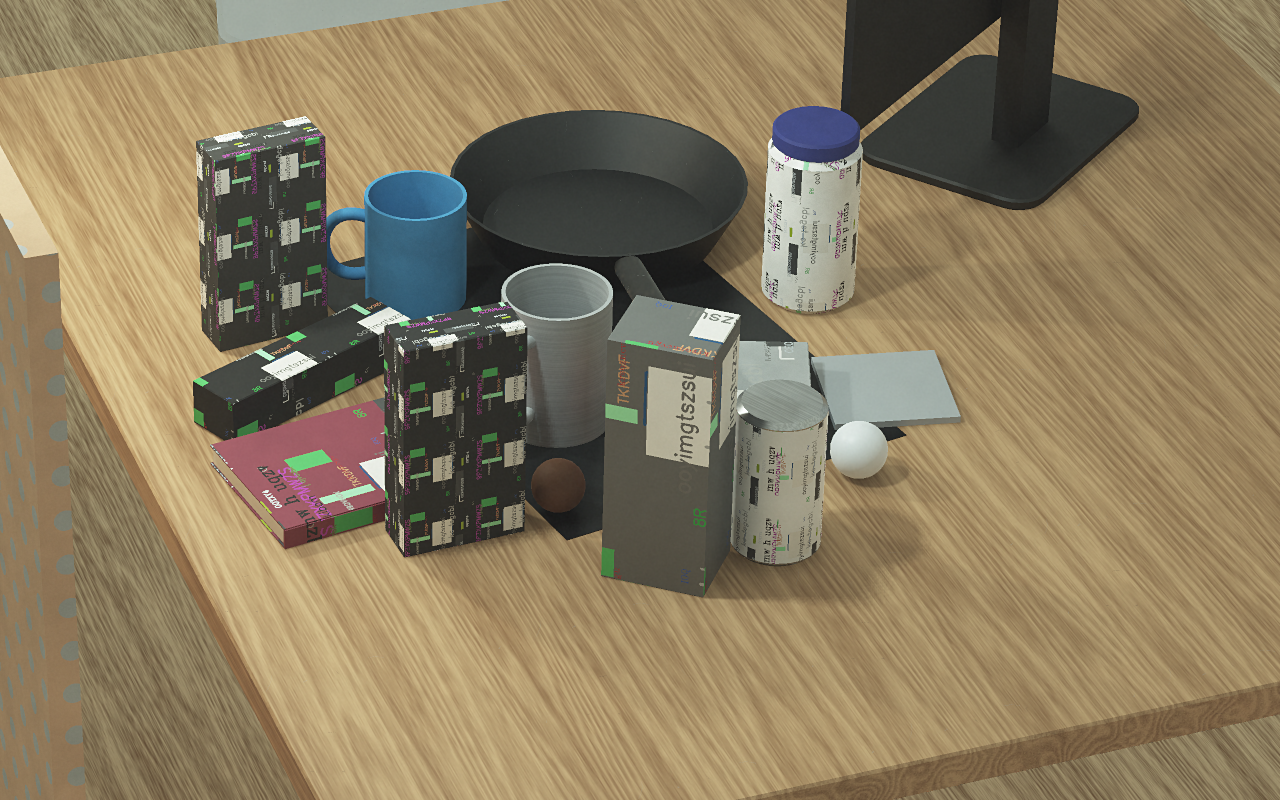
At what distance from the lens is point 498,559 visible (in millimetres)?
3196

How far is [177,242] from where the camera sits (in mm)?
3565

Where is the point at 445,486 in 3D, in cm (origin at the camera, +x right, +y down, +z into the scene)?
(-13.9, 6.2, 317.6)

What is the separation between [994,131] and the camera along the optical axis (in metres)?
3.718

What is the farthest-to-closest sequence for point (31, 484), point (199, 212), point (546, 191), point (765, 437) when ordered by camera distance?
point (546, 191), point (199, 212), point (765, 437), point (31, 484)

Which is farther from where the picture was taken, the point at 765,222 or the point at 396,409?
the point at 765,222

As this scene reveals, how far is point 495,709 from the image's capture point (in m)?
3.042

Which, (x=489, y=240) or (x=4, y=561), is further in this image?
(x=489, y=240)

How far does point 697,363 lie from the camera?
10.043ft

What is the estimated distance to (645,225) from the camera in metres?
3.598

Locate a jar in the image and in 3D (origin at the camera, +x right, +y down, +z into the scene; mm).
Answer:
[812, 210], at (133, -146, 3440)

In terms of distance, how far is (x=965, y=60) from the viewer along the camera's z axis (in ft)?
12.608

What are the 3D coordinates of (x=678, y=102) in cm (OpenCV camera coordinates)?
(3.3, -25.3, 378.6)

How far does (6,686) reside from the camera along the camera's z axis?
2825mm

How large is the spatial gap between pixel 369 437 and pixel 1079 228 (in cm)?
66.7

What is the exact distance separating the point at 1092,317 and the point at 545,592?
0.580m

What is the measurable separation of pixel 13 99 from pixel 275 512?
0.698 metres

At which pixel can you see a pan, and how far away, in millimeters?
(601, 194), 3639 millimeters

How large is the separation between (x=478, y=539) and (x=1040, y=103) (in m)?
0.768
